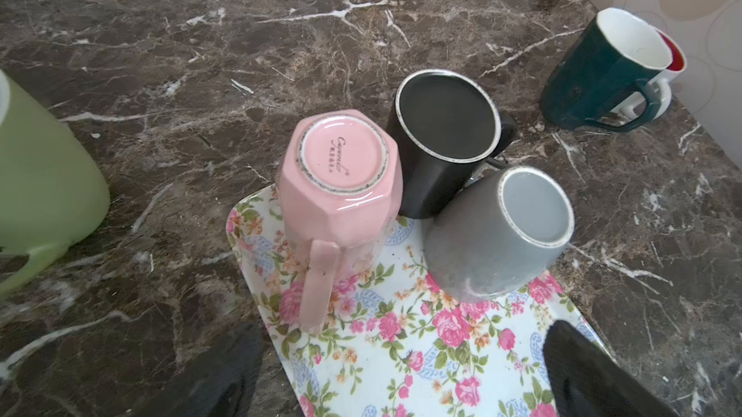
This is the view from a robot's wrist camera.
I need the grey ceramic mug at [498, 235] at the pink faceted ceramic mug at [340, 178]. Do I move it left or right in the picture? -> left
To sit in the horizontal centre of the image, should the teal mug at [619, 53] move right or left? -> left
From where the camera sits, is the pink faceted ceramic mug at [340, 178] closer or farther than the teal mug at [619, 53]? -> closer
